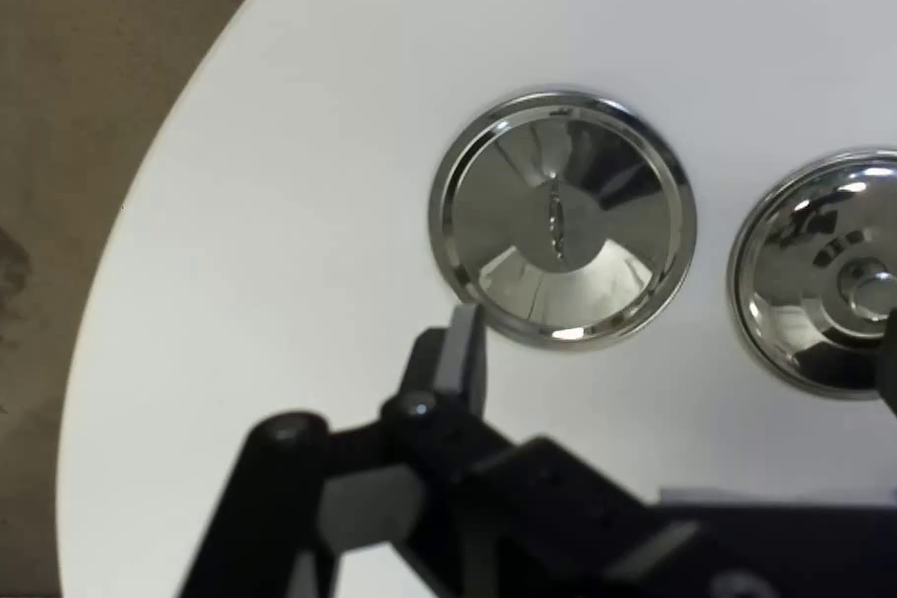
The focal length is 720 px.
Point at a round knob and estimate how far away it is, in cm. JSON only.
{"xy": [877, 294], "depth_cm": 26.8}
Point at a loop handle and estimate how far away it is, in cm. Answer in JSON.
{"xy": [556, 223], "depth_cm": 27.8}
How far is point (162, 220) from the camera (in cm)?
30.1
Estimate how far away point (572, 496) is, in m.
0.089
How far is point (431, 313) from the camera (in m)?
0.298
